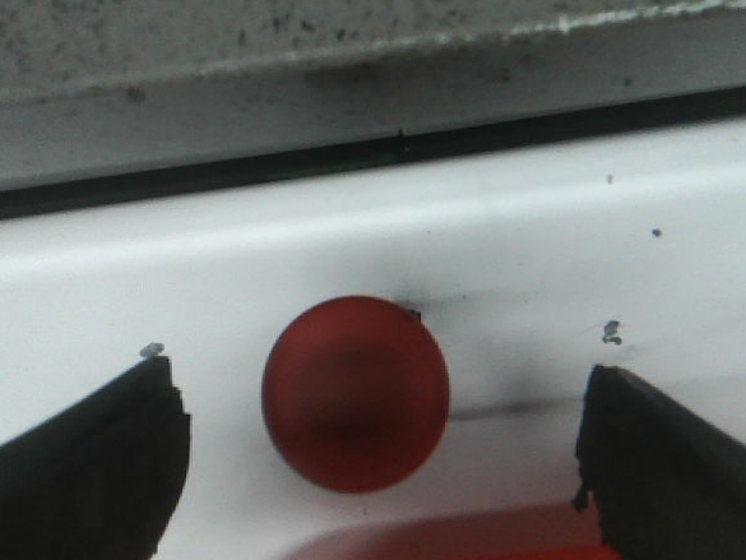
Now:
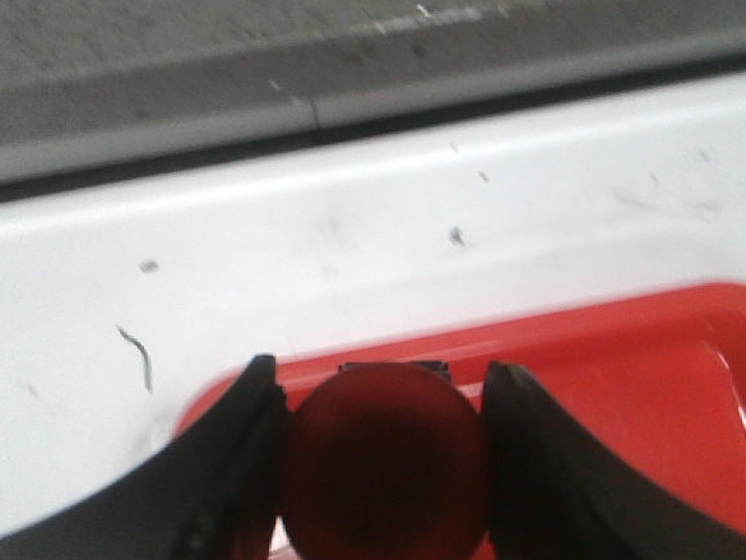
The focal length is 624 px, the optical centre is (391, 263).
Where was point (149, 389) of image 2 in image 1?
hidden
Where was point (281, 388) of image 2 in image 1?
on the gripper
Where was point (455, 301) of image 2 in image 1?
hidden
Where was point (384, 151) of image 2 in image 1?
[502, 180]
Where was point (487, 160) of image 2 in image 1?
[664, 204]
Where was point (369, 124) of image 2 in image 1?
[479, 134]
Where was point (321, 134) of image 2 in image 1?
[407, 147]
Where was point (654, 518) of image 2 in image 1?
on the gripper
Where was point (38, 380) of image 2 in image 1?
hidden
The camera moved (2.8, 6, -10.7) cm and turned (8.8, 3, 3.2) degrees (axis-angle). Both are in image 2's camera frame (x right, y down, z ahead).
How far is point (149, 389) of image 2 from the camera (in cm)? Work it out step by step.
In image 1: hidden, so can't triangulate
Depth ~ 28.1 cm
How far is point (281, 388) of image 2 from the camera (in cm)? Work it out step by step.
In image 1: it moves with the camera, so can't triangulate
Depth ~ 11.0 cm
